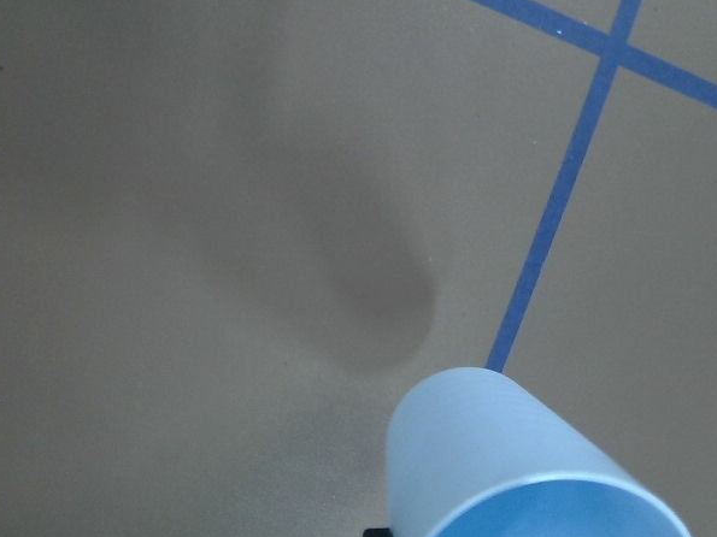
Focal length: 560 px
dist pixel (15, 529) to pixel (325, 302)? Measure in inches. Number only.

6.6

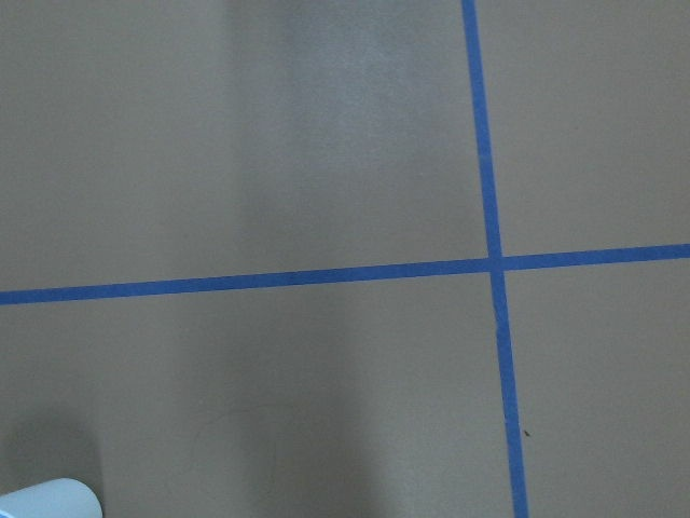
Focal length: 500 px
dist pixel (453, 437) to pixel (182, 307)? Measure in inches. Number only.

8.6

